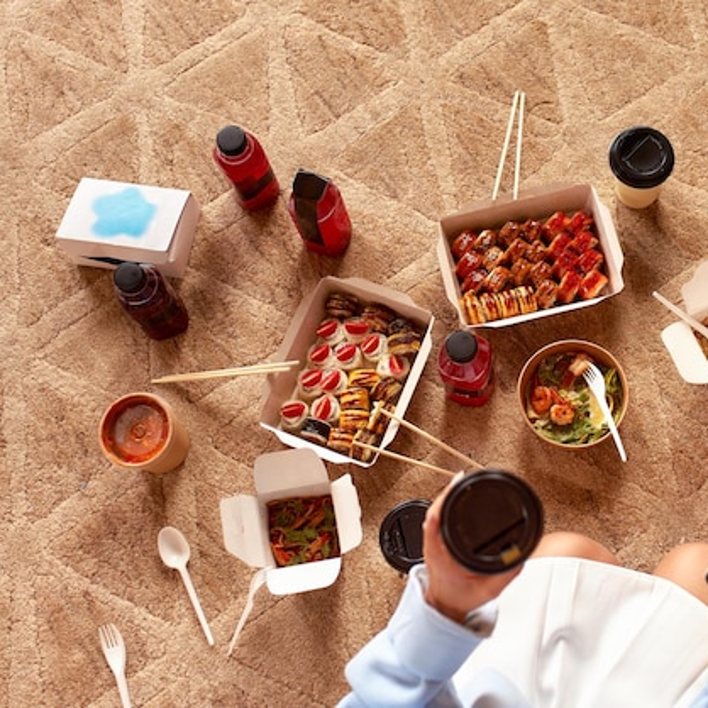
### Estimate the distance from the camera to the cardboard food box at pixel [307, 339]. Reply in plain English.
The cardboard food box at pixel [307, 339] sits 1.81 metres from the camera.

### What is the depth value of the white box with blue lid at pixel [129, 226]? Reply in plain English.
The scene depth at the white box with blue lid at pixel [129, 226] is 1.84 metres.

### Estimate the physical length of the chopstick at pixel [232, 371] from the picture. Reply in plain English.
The longest visible dimension of the chopstick at pixel [232, 371] is 0.19 metres.

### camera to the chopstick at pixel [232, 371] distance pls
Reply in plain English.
From where the picture was taken, the chopstick at pixel [232, 371] is about 1.76 metres away.

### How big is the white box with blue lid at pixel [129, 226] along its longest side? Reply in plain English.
Tip to tip, the white box with blue lid at pixel [129, 226] measures about 0.18 metres.

